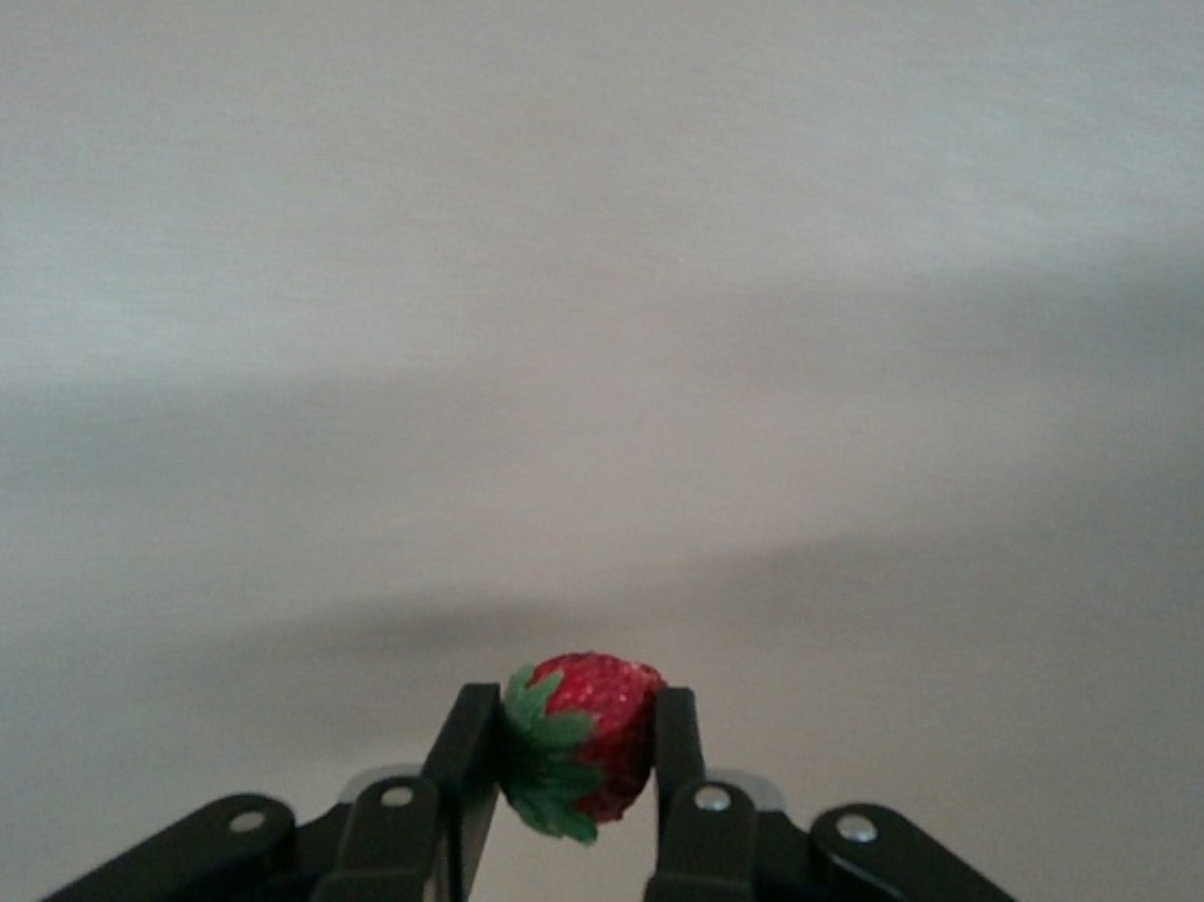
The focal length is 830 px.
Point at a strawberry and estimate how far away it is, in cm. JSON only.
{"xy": [580, 710], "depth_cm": 14.4}
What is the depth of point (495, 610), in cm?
23.7
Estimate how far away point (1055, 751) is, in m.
0.248
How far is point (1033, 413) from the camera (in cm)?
23.0
